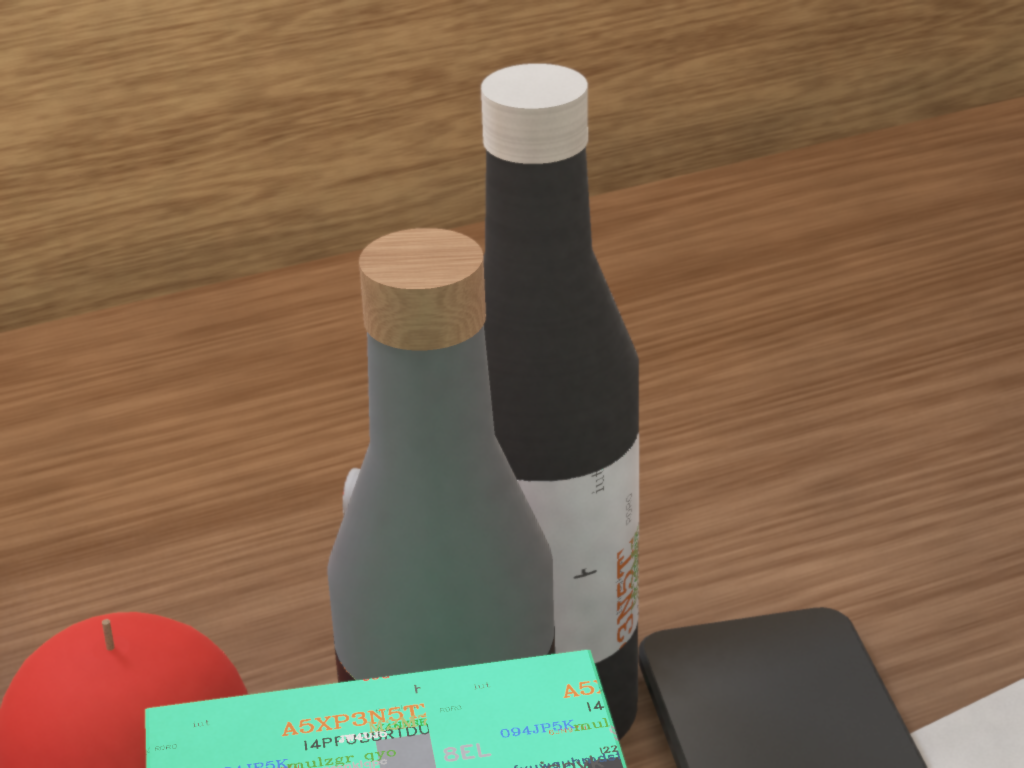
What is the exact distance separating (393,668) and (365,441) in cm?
31.8

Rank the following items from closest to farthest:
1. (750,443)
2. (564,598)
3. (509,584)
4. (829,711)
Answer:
(509,584)
(564,598)
(829,711)
(750,443)

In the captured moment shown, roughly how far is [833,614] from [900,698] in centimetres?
4.0

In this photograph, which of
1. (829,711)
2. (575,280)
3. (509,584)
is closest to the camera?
(509,584)

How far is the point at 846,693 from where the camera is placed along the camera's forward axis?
68.8 cm

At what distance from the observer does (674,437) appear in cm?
83.5

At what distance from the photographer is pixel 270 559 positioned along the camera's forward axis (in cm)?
77.5

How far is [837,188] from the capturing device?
3.328 feet

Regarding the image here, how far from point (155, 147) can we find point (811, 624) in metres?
0.40

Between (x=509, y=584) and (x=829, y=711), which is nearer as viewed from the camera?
(x=509, y=584)

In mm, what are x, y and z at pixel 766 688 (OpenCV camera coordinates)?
(86, 103, 691)

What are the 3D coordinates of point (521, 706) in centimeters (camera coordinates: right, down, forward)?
(0.2, 6.6, 41.7)

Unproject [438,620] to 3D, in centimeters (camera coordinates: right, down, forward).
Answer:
(-1.9, 6.0, 51.7)

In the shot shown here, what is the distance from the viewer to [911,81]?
1.11 meters

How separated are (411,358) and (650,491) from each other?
0.33 meters

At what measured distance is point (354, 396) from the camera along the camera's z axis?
86.8cm

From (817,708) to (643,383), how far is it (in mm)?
222

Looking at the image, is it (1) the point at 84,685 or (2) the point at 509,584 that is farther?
(1) the point at 84,685

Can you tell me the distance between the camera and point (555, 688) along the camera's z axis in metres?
0.42

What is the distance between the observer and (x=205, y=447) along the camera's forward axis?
0.84 metres

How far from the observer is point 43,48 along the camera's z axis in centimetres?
90.2

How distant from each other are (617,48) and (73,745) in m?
0.53

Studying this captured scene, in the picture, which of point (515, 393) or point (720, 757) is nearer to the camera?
point (515, 393)
